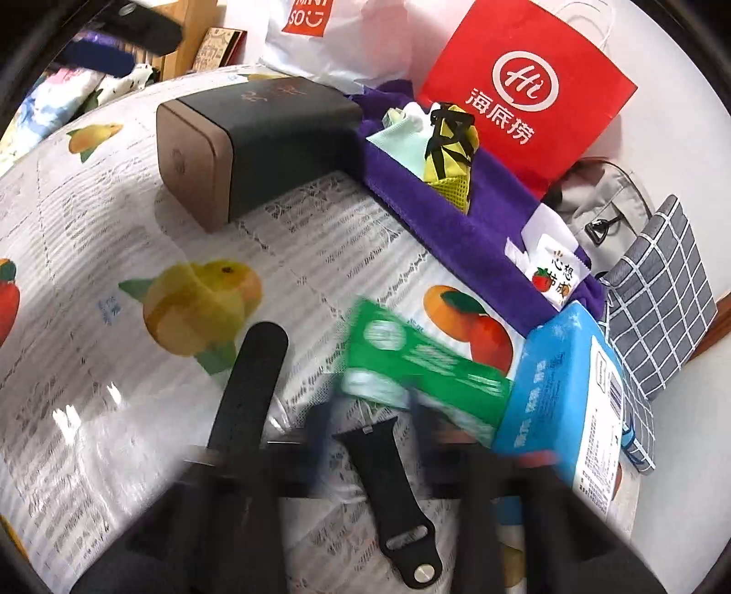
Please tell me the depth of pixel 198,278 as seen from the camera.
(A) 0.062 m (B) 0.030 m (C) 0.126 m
C
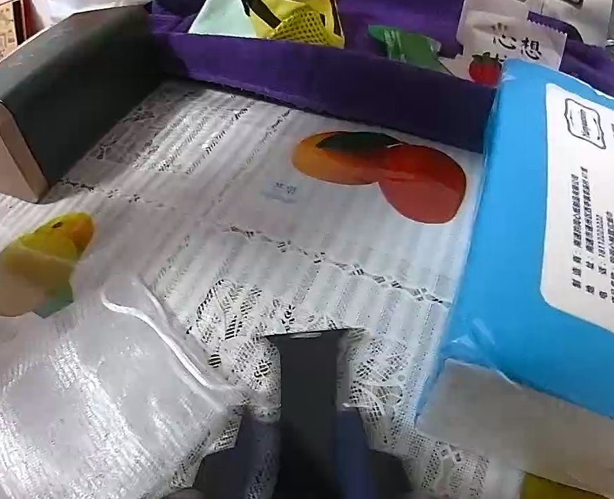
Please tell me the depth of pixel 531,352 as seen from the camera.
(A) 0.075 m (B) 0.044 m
A
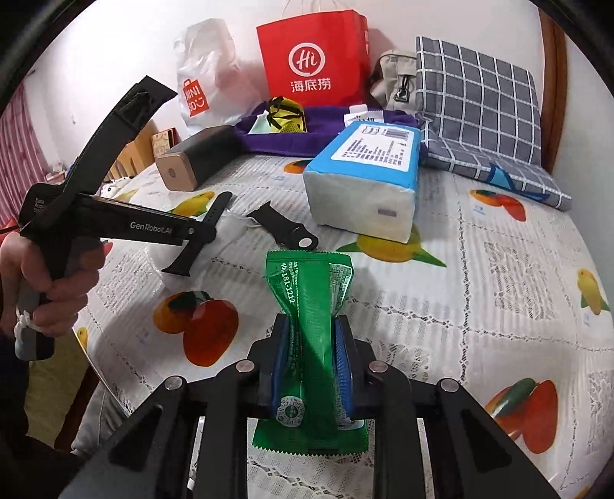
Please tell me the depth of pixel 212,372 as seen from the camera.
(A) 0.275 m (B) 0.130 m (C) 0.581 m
B
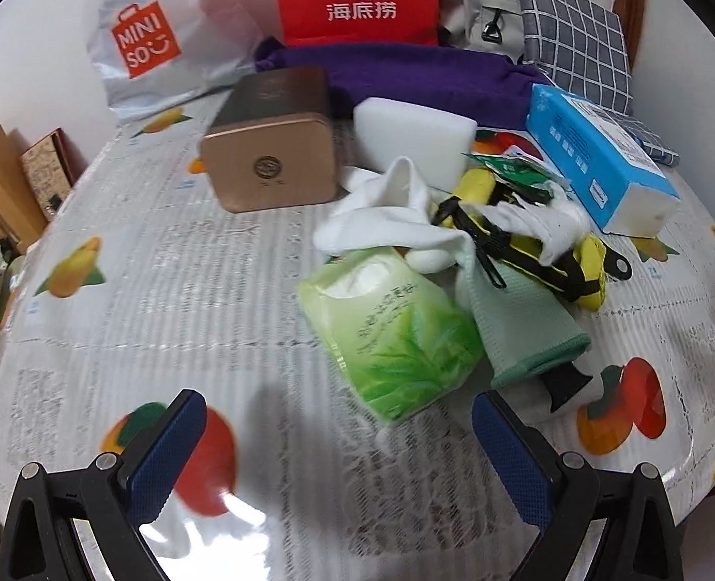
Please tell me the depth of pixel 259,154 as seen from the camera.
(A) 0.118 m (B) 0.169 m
B
